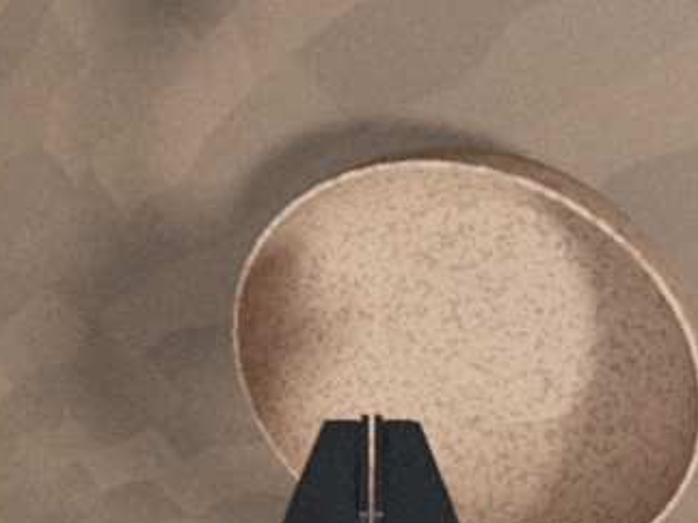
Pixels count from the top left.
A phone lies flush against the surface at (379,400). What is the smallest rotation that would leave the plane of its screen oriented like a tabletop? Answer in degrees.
45
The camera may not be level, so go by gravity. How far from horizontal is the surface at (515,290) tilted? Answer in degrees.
0
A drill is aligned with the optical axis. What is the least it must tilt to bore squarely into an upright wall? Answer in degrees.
54
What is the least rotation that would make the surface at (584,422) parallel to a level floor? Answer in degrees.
38
